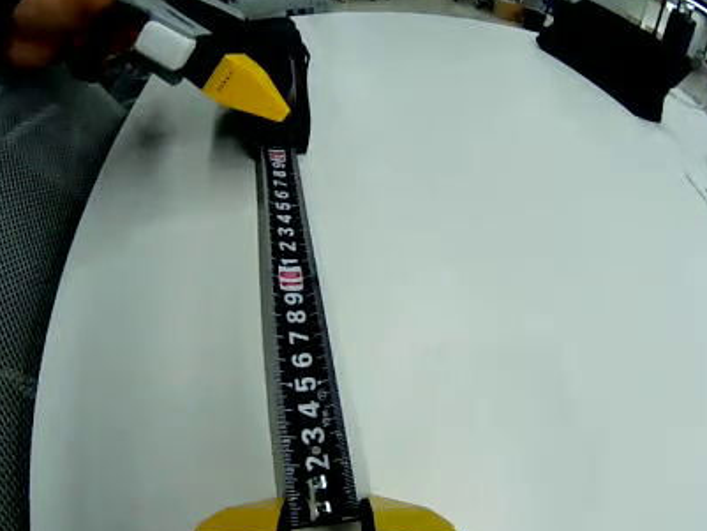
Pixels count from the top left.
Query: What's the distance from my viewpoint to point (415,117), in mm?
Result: 278 millimeters or so.
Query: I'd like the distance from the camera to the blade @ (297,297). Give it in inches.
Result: About 6.2 inches.
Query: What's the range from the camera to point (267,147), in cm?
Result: About 22.4 centimeters from the camera.
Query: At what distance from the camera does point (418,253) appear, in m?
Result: It's 0.188 meters away.
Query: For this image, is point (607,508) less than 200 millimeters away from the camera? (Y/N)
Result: Y.
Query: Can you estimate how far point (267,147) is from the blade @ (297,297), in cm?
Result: Roughly 11.5 centimeters.
